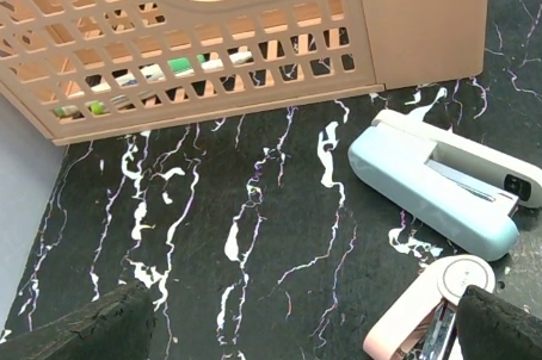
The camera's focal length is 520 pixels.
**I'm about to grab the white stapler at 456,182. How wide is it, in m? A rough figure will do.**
about 0.05 m

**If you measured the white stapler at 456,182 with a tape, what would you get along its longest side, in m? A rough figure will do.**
about 0.09 m

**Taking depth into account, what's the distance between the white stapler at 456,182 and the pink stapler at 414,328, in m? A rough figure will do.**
about 0.08 m

